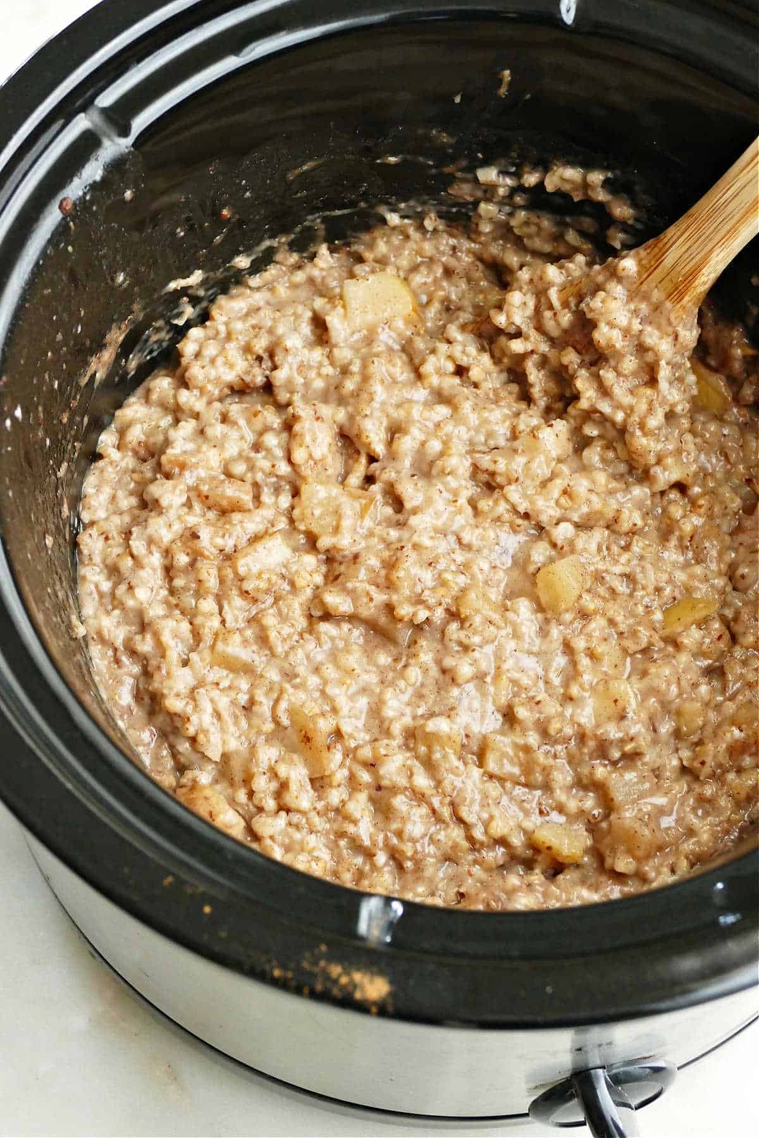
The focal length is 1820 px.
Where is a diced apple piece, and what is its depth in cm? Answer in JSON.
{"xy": [315, 741], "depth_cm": 46.9}
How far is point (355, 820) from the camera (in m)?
0.47
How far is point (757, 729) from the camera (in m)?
0.48
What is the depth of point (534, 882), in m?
0.47
